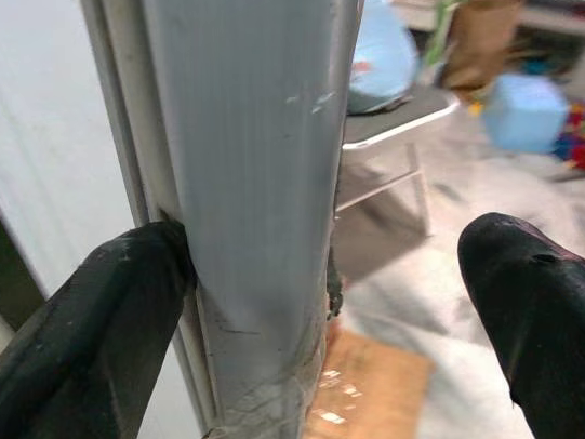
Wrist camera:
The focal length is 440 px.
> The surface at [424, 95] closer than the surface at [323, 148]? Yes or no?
no
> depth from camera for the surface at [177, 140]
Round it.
7 centimeters
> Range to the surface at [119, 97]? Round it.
9 centimeters
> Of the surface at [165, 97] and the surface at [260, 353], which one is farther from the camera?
the surface at [260, 353]
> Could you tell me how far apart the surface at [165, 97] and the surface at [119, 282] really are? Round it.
3 centimeters
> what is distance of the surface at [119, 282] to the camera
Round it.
7 centimeters
